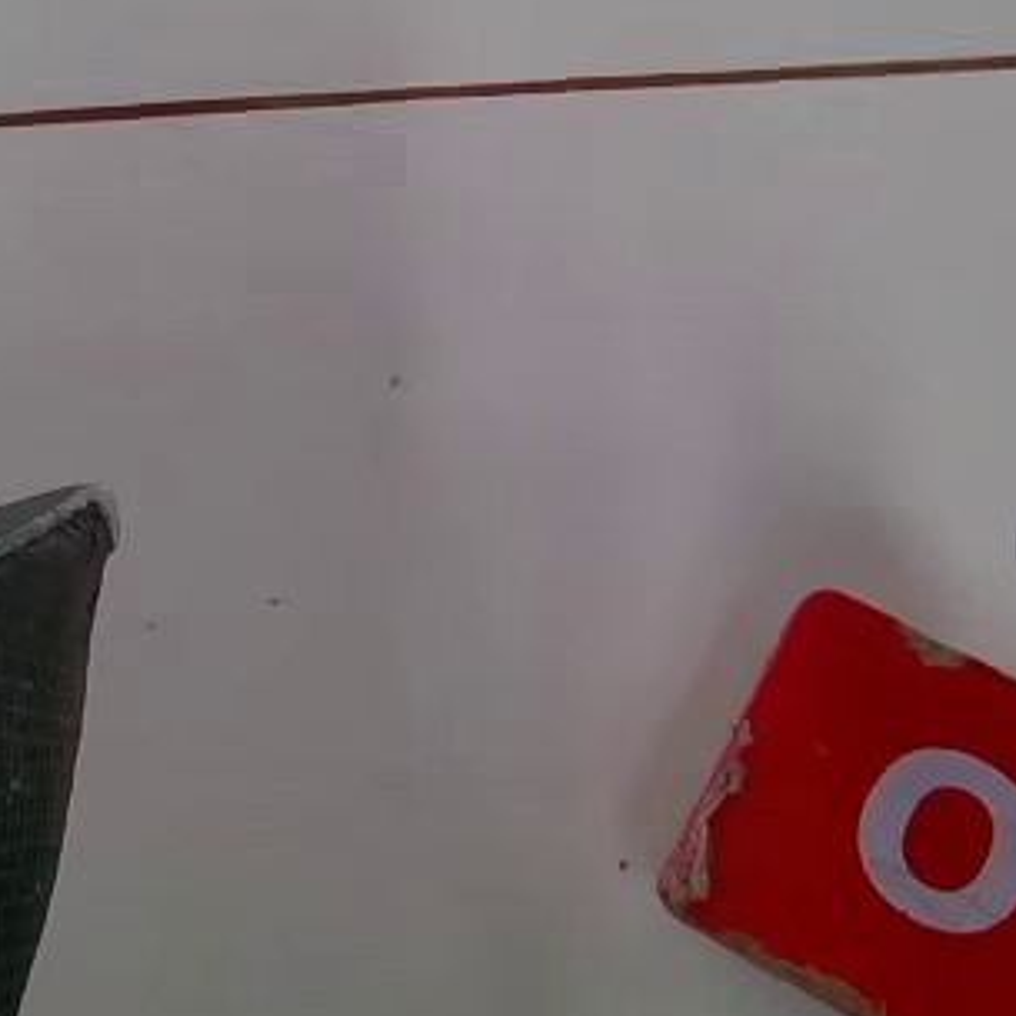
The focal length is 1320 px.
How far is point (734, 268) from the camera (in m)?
0.13
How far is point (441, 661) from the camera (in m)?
0.12
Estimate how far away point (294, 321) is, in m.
0.13
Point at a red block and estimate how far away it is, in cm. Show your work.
Pixel: (897, 844)
Endpoints: (836, 1006), (1002, 675)
Apparent size = √((1002 − 836)² + (1006 − 675)²) = 370 px
Real size ≈ 2.9 cm
Depth = focal length × real size ÷ apparent size = 1320 × 2.9 ÷ 370 = 10.3 cm
